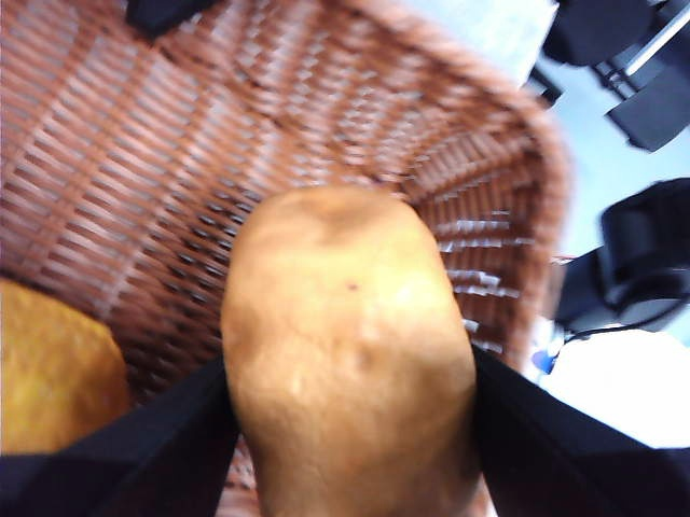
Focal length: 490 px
Could you tell me how far apart the point at (263, 37) and the potato located at (350, 345) really are, in cm?
Answer: 16.3 centimeters
Depth estimate for the point at (611, 492), please. I need it in cm.
Answer: 6.8 centimeters
i need the depth for the potato located at (350, 345)
I need it in cm.
Answer: 9.1 centimeters
